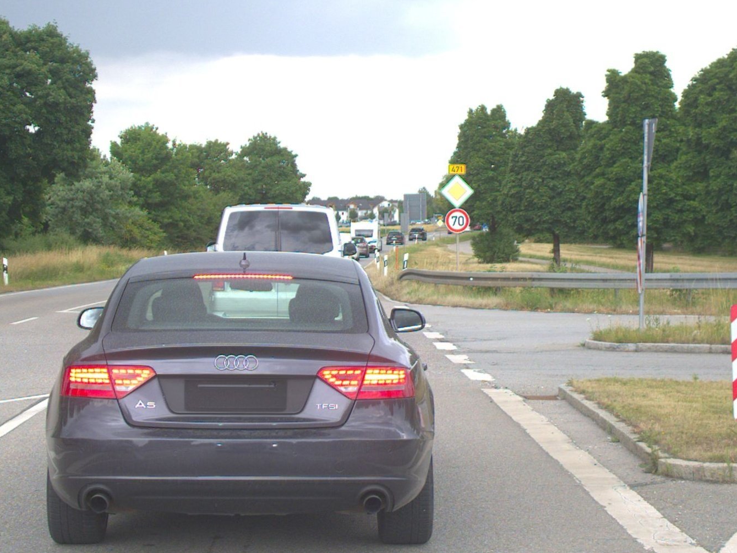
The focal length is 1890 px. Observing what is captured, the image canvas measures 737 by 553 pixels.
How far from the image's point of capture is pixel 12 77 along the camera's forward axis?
6979 cm

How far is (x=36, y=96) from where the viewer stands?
70.3 m

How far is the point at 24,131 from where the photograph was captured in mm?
69207

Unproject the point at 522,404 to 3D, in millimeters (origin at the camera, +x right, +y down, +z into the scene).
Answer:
(1371, 1132, 16892)

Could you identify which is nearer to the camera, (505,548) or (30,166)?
(505,548)

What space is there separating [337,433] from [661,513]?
9.59 ft

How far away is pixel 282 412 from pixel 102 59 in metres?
66.2

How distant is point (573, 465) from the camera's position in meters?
12.4

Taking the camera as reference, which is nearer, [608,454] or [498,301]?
[608,454]

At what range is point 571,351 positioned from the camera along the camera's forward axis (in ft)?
82.9

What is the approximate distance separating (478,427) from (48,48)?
59802 mm

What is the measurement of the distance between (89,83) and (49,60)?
7.45 ft

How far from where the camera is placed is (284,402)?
8097 mm

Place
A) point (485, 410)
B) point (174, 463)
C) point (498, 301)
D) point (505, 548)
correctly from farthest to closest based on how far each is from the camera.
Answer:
point (498, 301), point (485, 410), point (505, 548), point (174, 463)

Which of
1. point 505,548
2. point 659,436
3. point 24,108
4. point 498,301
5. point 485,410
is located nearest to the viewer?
point 505,548

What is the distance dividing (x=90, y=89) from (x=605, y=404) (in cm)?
5802

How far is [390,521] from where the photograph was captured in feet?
26.7

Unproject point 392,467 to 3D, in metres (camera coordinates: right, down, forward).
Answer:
(0.10, 0.81, 8.02)

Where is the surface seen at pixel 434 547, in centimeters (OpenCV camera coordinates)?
(30, 123, 867)

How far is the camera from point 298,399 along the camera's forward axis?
811 centimetres

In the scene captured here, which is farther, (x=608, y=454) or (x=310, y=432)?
(x=608, y=454)

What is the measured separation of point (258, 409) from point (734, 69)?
60.6 m

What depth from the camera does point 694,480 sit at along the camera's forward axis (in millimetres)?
11528
